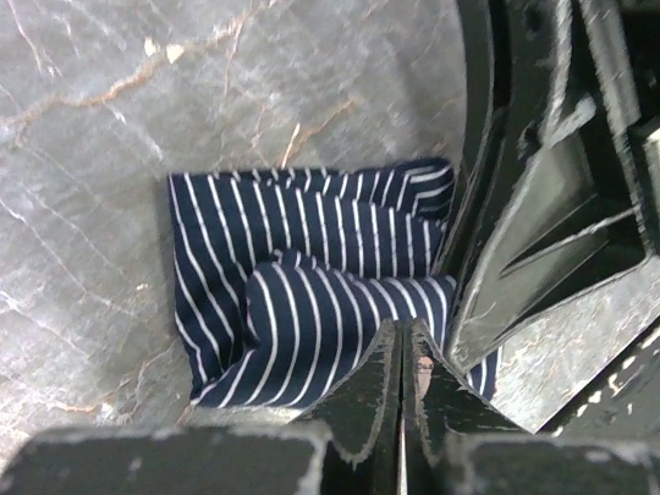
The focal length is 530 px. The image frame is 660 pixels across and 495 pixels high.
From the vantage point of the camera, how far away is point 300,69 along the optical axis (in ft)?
0.703

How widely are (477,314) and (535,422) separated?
0.330 feet

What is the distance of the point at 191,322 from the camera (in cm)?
18.2

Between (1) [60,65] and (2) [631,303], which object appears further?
(2) [631,303]

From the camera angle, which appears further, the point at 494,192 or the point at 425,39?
the point at 425,39

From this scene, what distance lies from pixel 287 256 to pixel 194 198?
0.036m

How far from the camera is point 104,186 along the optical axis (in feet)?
0.595

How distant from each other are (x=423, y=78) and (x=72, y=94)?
138mm

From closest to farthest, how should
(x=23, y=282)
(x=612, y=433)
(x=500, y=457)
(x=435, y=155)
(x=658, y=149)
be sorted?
(x=500, y=457)
(x=658, y=149)
(x=23, y=282)
(x=435, y=155)
(x=612, y=433)

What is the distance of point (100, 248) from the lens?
7.03 inches

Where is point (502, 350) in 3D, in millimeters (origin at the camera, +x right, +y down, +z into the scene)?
(80, 48, 235)

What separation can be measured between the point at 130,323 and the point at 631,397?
0.825 ft

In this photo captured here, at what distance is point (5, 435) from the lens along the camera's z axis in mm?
163

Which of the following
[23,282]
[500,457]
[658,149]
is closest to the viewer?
[500,457]

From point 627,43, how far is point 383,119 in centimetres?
10.5

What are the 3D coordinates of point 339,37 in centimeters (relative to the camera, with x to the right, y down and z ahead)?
(0.5, -8.7, 22.3)

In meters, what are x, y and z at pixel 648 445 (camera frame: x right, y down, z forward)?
(0.020, 0.013, 0.030)

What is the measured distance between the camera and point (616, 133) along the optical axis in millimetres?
145

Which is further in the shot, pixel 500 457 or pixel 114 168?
pixel 114 168

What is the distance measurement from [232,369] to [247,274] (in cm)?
3.3

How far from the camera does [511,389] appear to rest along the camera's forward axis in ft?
0.770

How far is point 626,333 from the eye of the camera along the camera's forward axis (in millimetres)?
272

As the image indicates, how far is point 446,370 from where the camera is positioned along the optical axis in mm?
99
